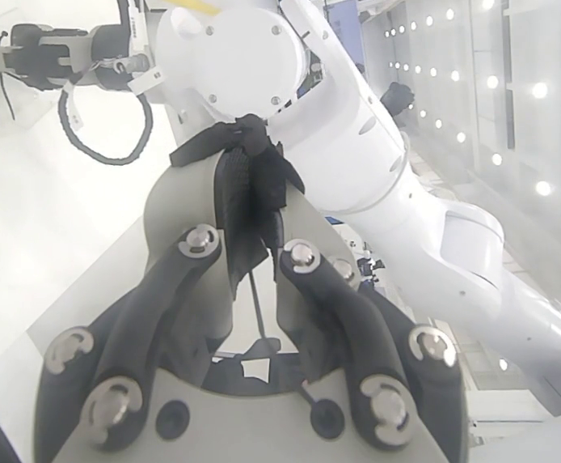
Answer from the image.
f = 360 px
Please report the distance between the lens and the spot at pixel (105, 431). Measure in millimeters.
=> 64 millimeters
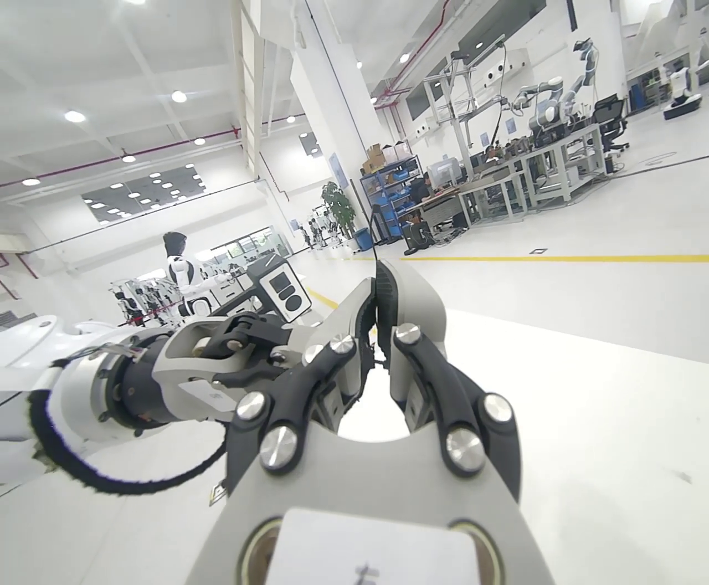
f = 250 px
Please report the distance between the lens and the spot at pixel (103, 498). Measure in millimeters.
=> 1587 millimeters
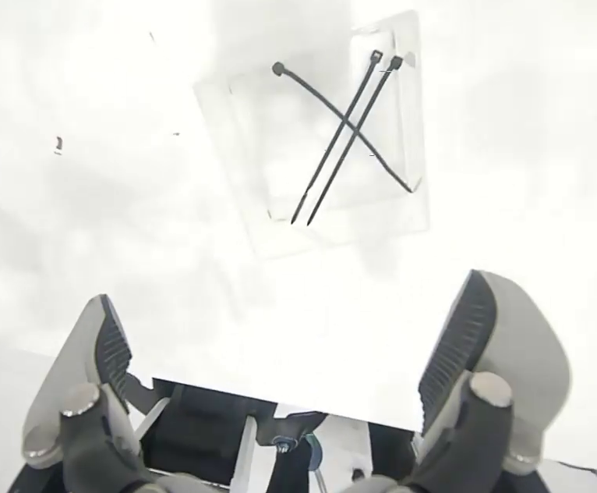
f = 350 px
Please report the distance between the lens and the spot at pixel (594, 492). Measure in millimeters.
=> 1531 millimeters
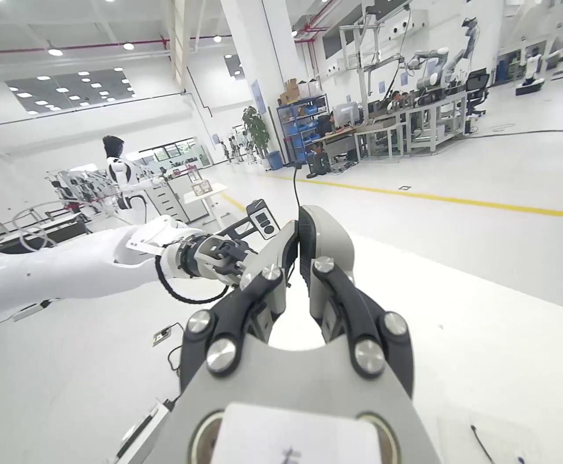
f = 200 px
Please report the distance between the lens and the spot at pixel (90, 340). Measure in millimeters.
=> 1626 millimeters
